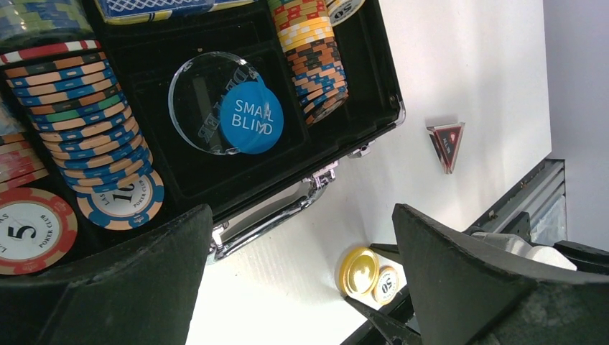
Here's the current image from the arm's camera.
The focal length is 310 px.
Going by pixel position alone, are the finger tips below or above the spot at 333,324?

above

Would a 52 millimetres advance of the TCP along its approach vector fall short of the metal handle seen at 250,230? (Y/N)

N

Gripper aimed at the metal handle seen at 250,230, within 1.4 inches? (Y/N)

N

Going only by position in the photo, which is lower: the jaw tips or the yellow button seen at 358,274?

the yellow button seen at 358,274

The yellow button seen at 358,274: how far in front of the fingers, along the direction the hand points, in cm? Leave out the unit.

3.2

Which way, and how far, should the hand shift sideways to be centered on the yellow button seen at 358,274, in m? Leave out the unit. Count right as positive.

0.052

